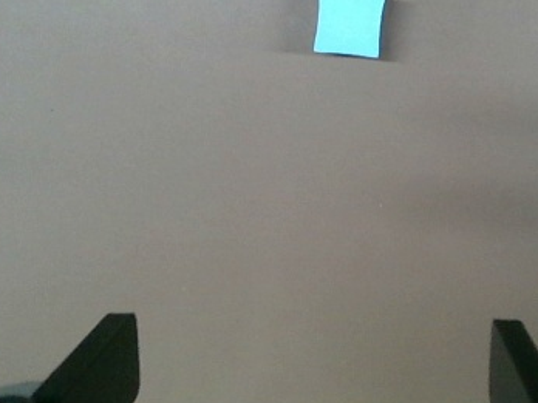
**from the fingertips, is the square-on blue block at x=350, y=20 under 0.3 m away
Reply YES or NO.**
NO

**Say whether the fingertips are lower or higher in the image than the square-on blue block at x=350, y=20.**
lower

